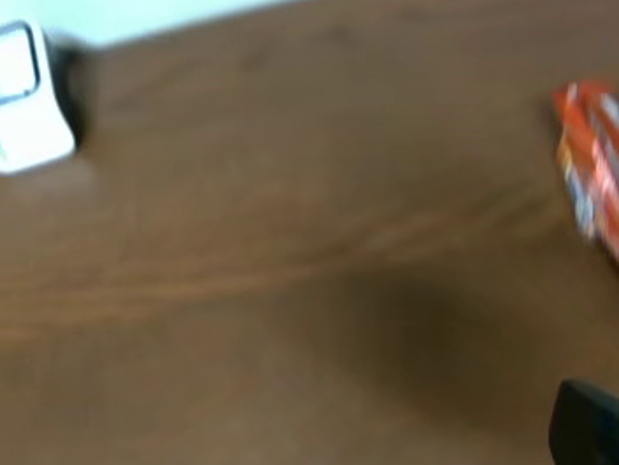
Tell me the distance between the camera and pixel (367, 65). (Unit: centimetres)

54.4 centimetres

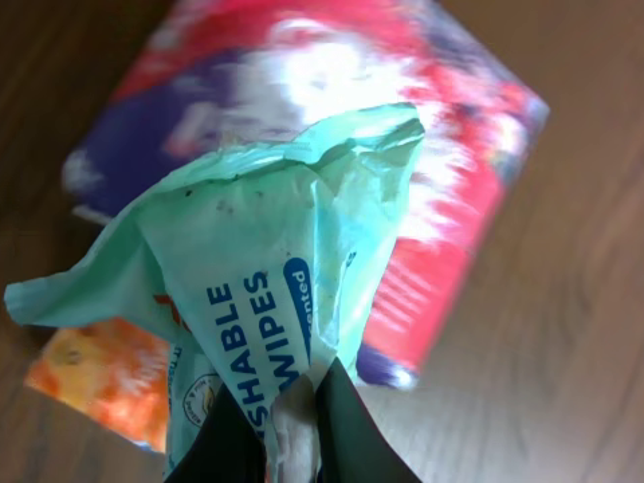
Tell me the distance between the camera and pixel (234, 305). (Unit: centimetres)

7.1 centimetres

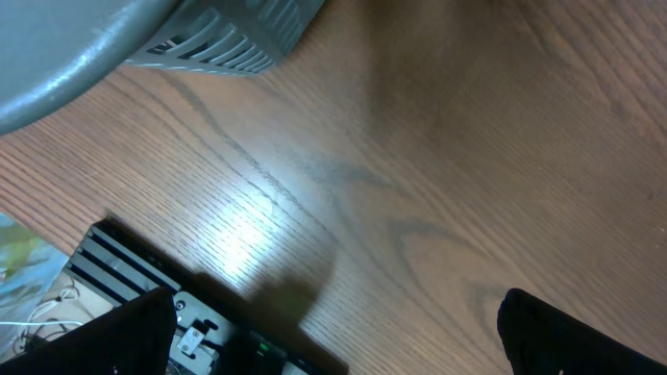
Tell me the distance between the camera and pixel (603, 308). (Unit: centimetres)

35.4 centimetres

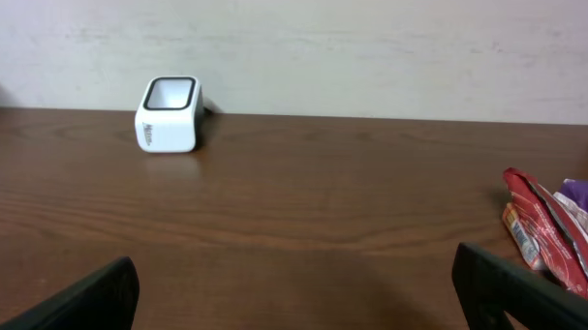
Tell me the distance between the camera and pixel (459, 90). (Unit: centimetres)

57.1 centimetres

